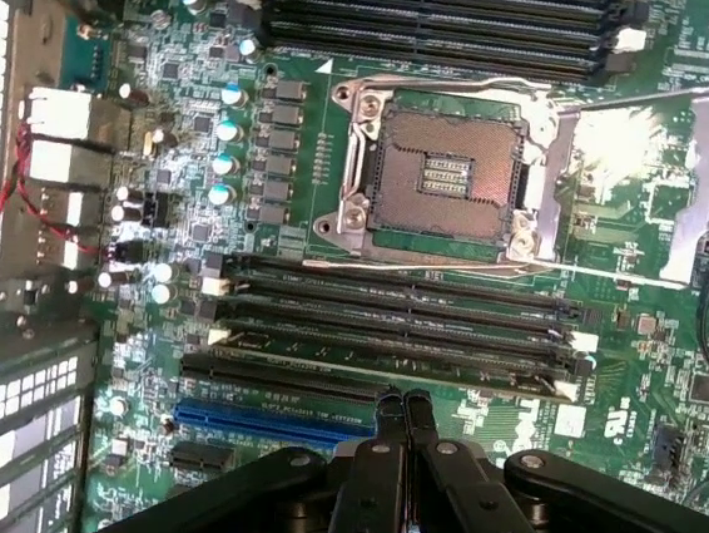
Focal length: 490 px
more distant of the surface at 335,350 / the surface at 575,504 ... The surface at 335,350
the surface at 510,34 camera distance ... 19.5 cm
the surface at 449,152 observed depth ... 20.2 cm
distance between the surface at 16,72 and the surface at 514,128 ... 19.0 cm
